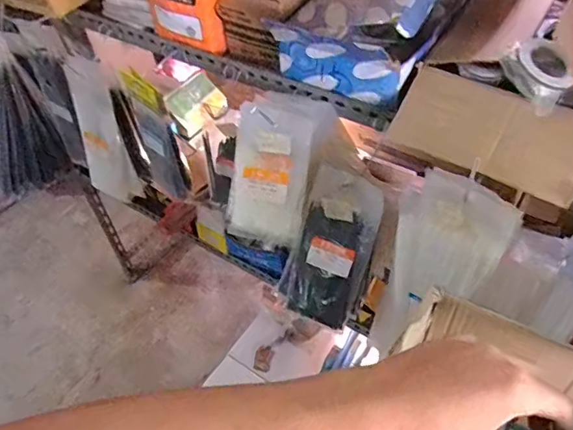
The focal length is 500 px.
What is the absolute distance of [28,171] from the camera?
47.93 inches

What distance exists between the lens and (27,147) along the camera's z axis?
1.176m

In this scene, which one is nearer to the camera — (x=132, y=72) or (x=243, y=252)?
(x=132, y=72)

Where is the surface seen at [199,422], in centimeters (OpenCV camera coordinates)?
(-5.2, 12.4, 29.9)

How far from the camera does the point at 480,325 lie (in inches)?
18.42

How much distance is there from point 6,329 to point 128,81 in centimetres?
129.3

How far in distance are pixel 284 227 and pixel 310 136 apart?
0.409 ft

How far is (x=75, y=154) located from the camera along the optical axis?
1162 mm

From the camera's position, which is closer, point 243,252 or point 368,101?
point 368,101

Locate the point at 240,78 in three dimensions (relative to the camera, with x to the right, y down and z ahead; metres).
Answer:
(-0.067, -0.200, 0.738)

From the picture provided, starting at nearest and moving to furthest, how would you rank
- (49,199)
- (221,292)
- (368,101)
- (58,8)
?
1. (368,101)
2. (58,8)
3. (221,292)
4. (49,199)

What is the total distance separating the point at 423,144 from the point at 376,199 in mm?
91

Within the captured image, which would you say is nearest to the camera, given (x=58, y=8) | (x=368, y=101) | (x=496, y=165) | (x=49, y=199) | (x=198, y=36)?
(x=496, y=165)

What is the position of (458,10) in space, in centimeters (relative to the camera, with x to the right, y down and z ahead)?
(23.4, -27.8, 68.0)

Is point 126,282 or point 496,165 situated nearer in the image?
point 496,165

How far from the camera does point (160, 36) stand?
30.70 inches

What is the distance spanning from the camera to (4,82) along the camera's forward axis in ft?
3.545

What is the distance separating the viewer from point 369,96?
635 mm

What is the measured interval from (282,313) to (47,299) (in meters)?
0.876

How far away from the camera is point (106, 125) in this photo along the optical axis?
3.058 feet

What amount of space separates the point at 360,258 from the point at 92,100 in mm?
573

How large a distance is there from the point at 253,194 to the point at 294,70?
17.9 cm

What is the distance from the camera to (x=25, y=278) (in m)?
1.775
